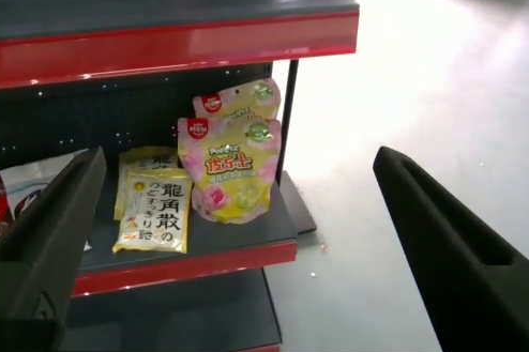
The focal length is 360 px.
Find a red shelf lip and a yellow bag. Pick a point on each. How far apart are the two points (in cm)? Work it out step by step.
Red shelf lip: pixel (65, 58), depth ≈ 30.9 cm
Yellow bag: pixel (153, 226), depth ≈ 63.7 cm
Gap in the image plane ≈ 19.9 cm
Depth gap = 63.7 − 30.9 = 32.8 cm
Distance = √(gap in the image plane² + depth gap²) = √(19.9² + 32.8²) = 38.4 cm
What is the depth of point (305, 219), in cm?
135.1
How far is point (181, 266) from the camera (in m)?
0.623
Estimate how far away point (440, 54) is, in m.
2.058
